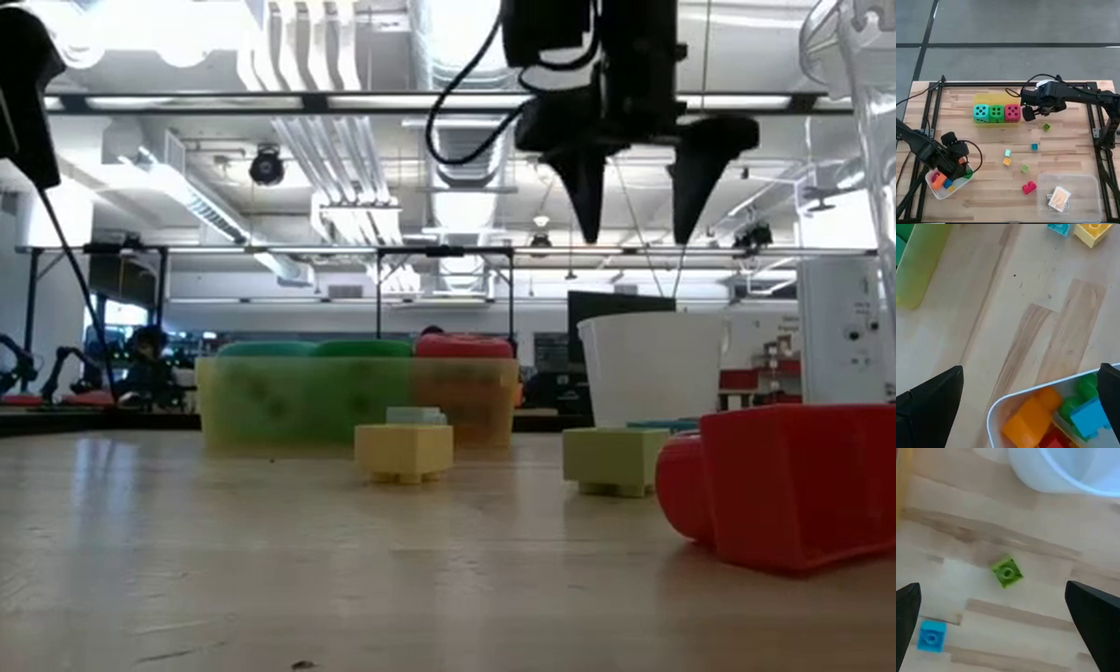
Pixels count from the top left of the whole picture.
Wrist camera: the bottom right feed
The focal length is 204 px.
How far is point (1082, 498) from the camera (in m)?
0.27
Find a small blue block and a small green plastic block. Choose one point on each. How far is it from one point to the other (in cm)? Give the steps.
Small blue block: at (931, 635), depth: about 25.7 cm
Small green plastic block: at (1006, 571), depth: about 25.5 cm
Gap in the image plane: about 12.5 cm
Depth gap = 25.7 - 25.5 = 0.2 cm
Distance = sqrt(gap in the image plane^2 + depth gap^2) = sqrt(12.5^2 + 0.2^2) = 12.5 cm
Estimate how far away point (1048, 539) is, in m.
0.27
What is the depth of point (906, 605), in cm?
8.7
